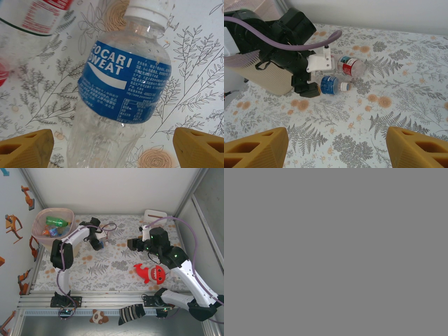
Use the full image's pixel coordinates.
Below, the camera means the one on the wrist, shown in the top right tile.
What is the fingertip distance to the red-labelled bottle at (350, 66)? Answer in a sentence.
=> It's 0.392 m.
